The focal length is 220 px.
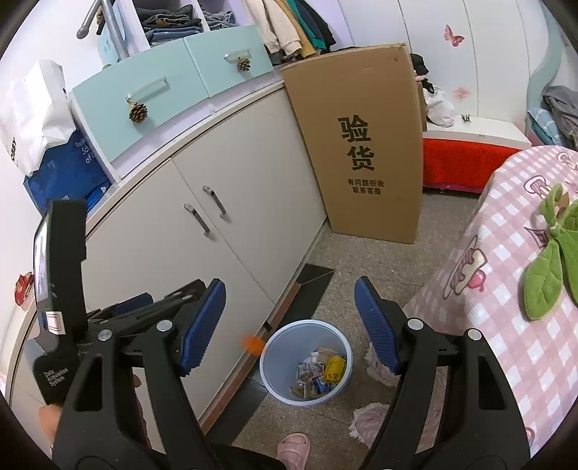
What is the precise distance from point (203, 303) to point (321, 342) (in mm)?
687

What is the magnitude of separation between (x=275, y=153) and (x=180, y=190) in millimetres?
376

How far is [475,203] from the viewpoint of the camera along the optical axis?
928mm

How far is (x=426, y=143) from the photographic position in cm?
90.3

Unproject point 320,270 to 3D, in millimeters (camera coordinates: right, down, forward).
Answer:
(139, 220, 1013)

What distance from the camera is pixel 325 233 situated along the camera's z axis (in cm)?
117.5

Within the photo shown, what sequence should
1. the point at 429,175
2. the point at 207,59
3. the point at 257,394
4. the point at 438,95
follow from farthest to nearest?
the point at 429,175 → the point at 438,95 → the point at 257,394 → the point at 207,59

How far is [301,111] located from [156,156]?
1.776 feet

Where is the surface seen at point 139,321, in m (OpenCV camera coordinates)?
(-0.081, 0.053, 0.091)

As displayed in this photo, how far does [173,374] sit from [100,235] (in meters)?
0.443

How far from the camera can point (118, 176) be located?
0.433 meters

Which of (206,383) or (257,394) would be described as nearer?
(206,383)

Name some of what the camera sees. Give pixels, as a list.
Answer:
- green cloth (549, 260)
- pink checked tablecloth (506, 289)

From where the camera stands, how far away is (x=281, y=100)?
732 mm

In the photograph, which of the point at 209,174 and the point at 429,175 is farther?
the point at 429,175

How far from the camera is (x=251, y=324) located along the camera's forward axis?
75.7 centimetres

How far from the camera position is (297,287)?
980mm

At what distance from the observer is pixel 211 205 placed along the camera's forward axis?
1.859 feet
